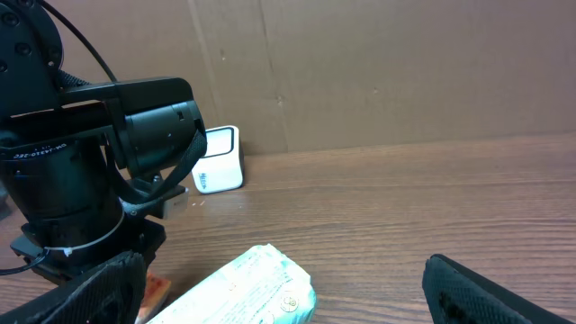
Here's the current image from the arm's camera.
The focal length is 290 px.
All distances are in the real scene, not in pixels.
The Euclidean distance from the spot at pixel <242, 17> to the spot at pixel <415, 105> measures 367 mm.
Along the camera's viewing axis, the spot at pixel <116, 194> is 225 mm out.
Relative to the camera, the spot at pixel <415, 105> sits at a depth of 548 mm.
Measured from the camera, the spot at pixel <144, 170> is 217 mm away.
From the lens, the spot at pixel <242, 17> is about 551 mm away.
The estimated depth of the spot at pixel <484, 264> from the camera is 300 mm.
